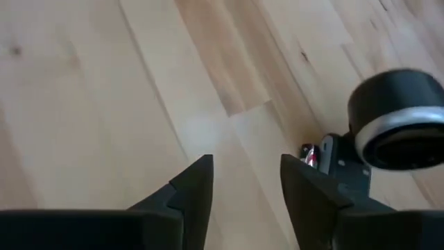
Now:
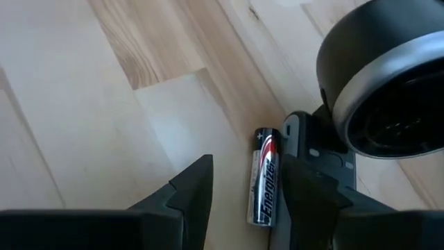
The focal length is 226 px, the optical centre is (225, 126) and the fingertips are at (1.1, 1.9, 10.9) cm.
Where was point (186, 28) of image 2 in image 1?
[258, 72]
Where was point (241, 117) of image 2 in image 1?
[293, 135]
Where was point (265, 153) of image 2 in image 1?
[308, 161]
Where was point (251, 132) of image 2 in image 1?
[299, 146]
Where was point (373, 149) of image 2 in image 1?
[379, 165]
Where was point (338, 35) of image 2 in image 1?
[361, 92]
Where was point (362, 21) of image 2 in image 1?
[378, 87]
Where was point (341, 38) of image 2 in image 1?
[363, 96]
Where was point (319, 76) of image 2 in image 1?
[348, 114]
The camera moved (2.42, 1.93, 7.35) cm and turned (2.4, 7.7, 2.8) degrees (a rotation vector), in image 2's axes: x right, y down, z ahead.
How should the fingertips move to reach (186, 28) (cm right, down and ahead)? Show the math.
Same point in image 1: (258, 72)
Lens distortion: small
Corrected for the turn = (258, 72) rotated by (-2.4, -7.7, -2.8) degrees = (225, 82)
Disparity in y = 82 - 28 = 54 px
Pixels from centre = 82 - 126 = -44 px
Depth = (focal length · move down - pixels from centre · move ahead) / disparity = (226 · 1.93 - (-44) · 7.35) / 54 = (436.18 - (-323.4)) / 54 = 759.58 / 54 = 14.1 cm
Right of the camera = (x - centre x) · depth / focal length = (186 - 225) · 14.1 / 226 = -2.4 cm
Down from the camera = (y - centre y) · depth / focal length = (28 - 126) · 14.1 / 226 = -6.1 cm
Offset = (right, down, depth) - fingertips = (-2.4, -6.1, 14.1) - (1.1, 1.9, 10.9) = (-3.5, -8.0, 3.2) cm
Would closing now pinch that exact spot? no
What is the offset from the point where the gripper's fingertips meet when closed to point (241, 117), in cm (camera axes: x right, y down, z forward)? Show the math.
Same point in image 1: (293, 135)
Lens distortion: small
Corrected for the turn = (293, 135) rotated by (-2.4, -7.7, -2.8) degrees = (262, 142)
Disparity in y = 142 - 117 = 25 px
Pixels from centre = 142 - 126 = 16 px
Depth = (focal length · move down - pixels from centre · move ahead) / disparity = (226 · 1.93 - 16 · 7.35) / 25 = (436.18 - 117.6) / 25 = 318.58 / 25 = 12.7 cm
Right of the camera = (x - centre x) · depth / focal length = (241 - 225) · 12.7 / 226 = 0.9 cm
Down from the camera = (y - centre y) · depth / focal length = (117 - 126) · 12.7 / 226 = -0.5 cm
Offset = (right, down, depth) - fingertips = (0.9, -0.5, 12.7) - (1.1, 1.9, 10.9) = (-0.2, -2.4, 1.8) cm
Would closing now pinch that exact spot? no
